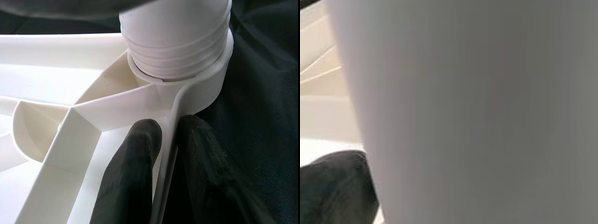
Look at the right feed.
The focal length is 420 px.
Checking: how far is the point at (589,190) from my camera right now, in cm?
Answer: 5.5 centimetres.
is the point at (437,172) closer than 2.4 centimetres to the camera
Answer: No.
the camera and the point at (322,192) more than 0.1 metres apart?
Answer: No.
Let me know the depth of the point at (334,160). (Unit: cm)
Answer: 7.9 centimetres.
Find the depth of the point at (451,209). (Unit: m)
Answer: 0.057 metres.
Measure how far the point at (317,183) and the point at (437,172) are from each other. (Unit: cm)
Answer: 2.5 centimetres.
